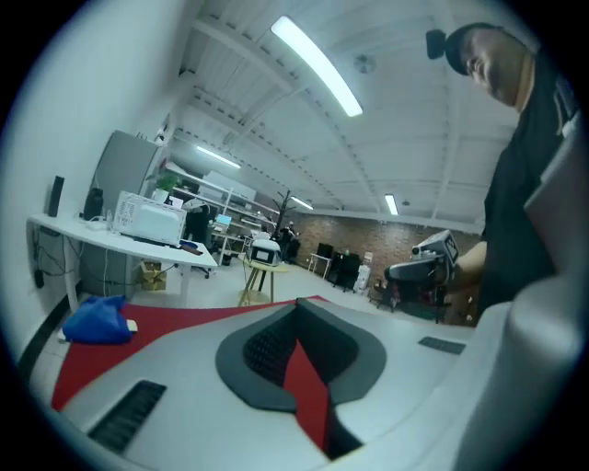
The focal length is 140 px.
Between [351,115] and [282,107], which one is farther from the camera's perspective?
[282,107]

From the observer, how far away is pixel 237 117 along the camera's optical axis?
2.028m

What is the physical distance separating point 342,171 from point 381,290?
3.142 metres

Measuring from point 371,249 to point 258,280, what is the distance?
3.615 meters

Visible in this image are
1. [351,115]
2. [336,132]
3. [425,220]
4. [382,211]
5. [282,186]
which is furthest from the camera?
[282,186]

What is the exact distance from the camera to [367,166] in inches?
102.29

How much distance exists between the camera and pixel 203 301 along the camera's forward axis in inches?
56.45

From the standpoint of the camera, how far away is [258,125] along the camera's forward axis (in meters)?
2.203

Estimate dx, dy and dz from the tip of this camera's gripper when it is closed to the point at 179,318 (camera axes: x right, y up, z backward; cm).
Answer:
(-34.4, -19.5, -18.1)

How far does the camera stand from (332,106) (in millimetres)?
1495

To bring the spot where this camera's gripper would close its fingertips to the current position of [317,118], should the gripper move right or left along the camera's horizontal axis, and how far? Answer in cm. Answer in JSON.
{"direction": "right", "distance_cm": 27.5}

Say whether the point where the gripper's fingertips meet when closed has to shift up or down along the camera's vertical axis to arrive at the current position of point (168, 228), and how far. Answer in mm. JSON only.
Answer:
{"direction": "up", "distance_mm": 79}

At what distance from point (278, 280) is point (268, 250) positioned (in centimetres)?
211.9

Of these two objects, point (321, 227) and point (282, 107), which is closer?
point (282, 107)

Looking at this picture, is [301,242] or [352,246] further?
[301,242]

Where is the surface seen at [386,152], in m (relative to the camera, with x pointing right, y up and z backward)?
(1.574, 1.425, -2.008)

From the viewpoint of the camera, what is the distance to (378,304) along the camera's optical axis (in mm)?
2920

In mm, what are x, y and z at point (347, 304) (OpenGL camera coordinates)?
(1128, -1601, -2809)

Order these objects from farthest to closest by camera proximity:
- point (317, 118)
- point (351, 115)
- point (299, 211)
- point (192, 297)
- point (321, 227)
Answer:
point (299, 211)
point (321, 227)
point (317, 118)
point (192, 297)
point (351, 115)

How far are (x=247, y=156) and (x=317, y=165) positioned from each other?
1957 millimetres

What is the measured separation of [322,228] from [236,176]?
392.3cm

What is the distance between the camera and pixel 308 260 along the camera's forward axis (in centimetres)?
561.7

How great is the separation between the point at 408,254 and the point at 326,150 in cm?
372.9

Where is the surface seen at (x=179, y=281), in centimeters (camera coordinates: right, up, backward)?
(-166.1, -69.7, -155.2)

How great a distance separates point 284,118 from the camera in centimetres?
192.5

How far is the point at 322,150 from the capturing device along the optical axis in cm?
255.6

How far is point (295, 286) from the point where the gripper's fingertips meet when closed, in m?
3.304
